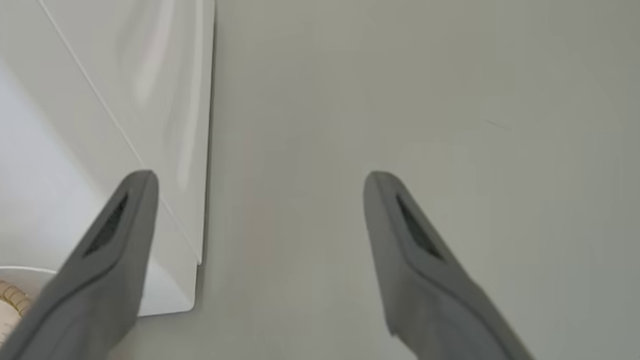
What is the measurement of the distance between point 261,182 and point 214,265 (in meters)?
0.096

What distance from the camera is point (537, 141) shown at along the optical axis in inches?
19.65

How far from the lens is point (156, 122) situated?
14.63 inches

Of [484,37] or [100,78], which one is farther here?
[484,37]

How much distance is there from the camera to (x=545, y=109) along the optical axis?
0.520 meters

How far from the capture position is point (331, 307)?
0.427m

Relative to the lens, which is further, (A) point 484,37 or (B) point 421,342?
(A) point 484,37

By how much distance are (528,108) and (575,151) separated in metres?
0.063

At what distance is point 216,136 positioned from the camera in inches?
21.73

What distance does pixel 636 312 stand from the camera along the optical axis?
1.305 feet

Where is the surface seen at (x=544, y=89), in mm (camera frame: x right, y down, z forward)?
(216, -89, 537)

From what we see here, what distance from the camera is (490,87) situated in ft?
1.794

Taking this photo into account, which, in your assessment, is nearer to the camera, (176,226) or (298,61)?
(176,226)

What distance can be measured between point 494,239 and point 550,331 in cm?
7.9

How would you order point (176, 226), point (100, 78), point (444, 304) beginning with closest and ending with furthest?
point (444, 304) → point (100, 78) → point (176, 226)

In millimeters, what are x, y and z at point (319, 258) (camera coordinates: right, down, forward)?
(-2, 68, 453)

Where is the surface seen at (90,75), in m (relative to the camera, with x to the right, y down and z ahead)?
(-0.126, -0.057, 0.268)

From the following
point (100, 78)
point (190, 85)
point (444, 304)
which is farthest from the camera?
point (190, 85)

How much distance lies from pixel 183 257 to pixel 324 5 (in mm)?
415

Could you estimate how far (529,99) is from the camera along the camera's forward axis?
1.741 ft

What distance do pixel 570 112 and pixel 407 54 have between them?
6.86 inches

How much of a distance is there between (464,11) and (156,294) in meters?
0.475

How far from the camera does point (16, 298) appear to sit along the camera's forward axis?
308mm
